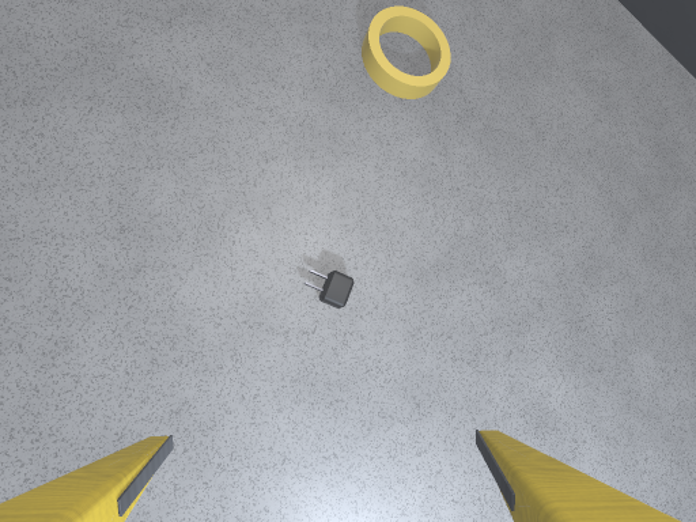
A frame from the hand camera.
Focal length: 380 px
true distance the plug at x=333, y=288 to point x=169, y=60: 10.8 inches
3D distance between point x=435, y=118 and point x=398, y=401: 12.5 inches
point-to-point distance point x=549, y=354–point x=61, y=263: 19.2 inches
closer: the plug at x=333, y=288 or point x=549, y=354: The plug at x=333, y=288
